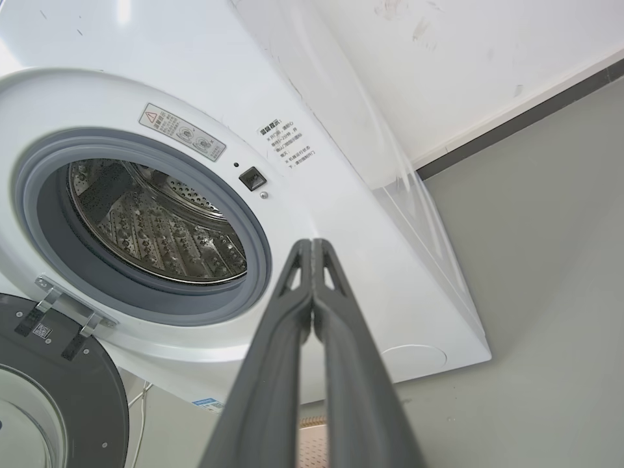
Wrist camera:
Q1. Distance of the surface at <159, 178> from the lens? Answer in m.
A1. approx. 0.83 m

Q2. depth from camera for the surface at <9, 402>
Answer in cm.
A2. approx. 42 cm

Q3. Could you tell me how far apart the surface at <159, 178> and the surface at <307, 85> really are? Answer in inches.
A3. approx. 26 in

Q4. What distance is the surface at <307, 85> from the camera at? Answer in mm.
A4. approx. 299 mm

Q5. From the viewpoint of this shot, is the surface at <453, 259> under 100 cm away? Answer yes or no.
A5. yes

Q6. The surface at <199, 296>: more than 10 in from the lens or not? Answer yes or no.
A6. yes

